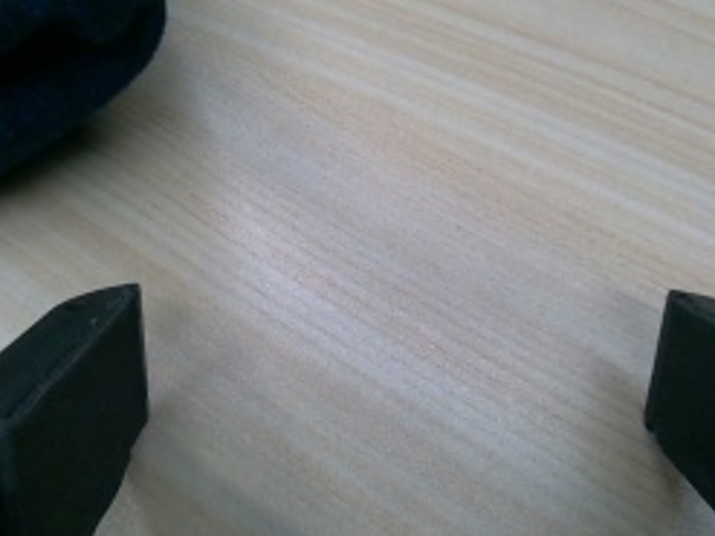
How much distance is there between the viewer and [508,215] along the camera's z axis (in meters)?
0.124

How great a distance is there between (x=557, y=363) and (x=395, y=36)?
0.084 m

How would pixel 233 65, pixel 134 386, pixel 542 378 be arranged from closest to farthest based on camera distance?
pixel 134 386, pixel 542 378, pixel 233 65

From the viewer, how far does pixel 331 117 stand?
0.444ft

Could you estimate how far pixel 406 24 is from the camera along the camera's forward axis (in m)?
0.149

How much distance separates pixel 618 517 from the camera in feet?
0.324

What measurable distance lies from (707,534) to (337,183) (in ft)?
0.285

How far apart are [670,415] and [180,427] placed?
0.075 m

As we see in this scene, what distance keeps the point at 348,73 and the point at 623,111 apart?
0.060m

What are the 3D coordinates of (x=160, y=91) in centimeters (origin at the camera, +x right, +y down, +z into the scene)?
(-4.4, -3.9, 13.8)

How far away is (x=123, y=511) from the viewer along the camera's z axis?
0.097 m

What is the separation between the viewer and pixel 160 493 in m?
0.098

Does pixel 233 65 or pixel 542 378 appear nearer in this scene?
pixel 542 378

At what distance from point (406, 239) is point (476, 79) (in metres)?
0.045

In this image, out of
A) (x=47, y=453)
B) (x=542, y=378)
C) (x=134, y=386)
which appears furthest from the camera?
(x=542, y=378)

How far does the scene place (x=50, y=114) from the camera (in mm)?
121

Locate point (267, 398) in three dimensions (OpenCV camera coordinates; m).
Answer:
(-0.015, 0.022, 0.106)

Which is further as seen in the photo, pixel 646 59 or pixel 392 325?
pixel 646 59

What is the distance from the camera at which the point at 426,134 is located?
0.134 meters

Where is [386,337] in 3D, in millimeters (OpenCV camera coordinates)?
(5, 12, 112)

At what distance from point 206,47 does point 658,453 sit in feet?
0.405

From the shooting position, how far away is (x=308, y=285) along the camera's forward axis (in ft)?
0.380

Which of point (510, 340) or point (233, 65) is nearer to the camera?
point (510, 340)
